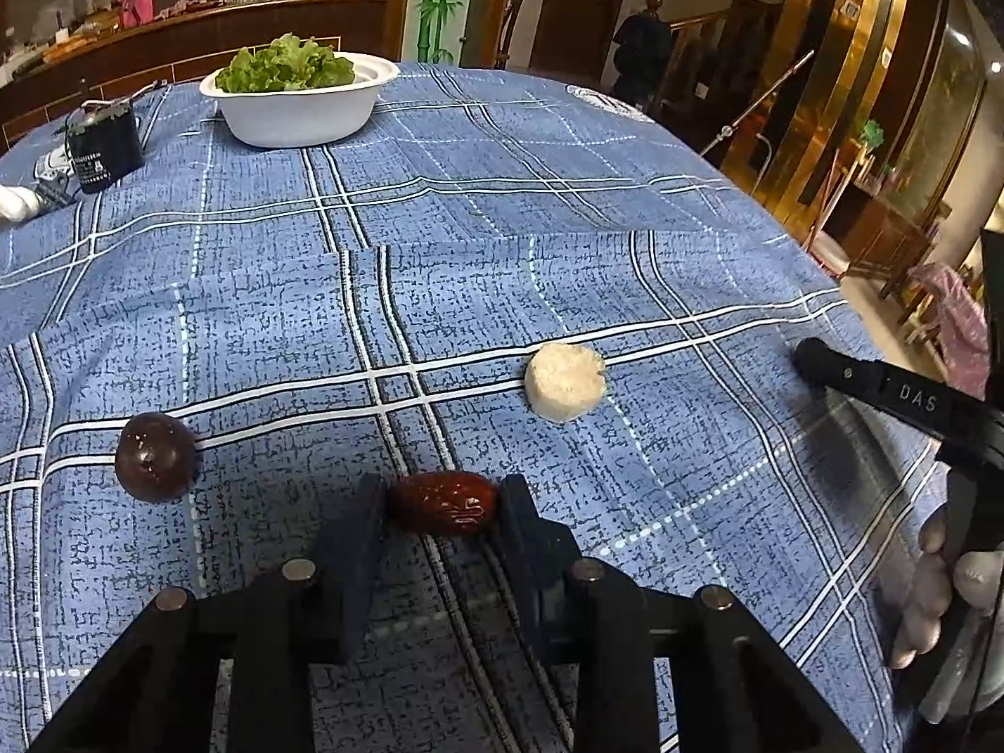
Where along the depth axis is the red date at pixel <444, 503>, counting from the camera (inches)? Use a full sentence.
The distance between the lens and the red date at pixel <444, 503> is 4.4 in.
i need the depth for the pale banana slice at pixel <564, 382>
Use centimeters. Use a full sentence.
The camera sees the pale banana slice at pixel <564, 382> at a depth of 14.5 cm.
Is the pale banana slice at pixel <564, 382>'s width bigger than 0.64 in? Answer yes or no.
yes
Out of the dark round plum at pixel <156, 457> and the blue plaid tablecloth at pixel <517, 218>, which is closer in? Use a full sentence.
Of the dark round plum at pixel <156, 457> and the blue plaid tablecloth at pixel <517, 218>, the shallower in depth is the dark round plum.
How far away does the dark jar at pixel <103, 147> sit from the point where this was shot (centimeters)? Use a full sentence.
In camera coordinates, the dark jar at pixel <103, 147> has a depth of 20.1 cm.
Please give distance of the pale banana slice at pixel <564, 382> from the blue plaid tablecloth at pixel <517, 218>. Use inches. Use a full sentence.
The 3D distance between the pale banana slice at pixel <564, 382> and the blue plaid tablecloth at pixel <517, 218> comes to 5.0 in.
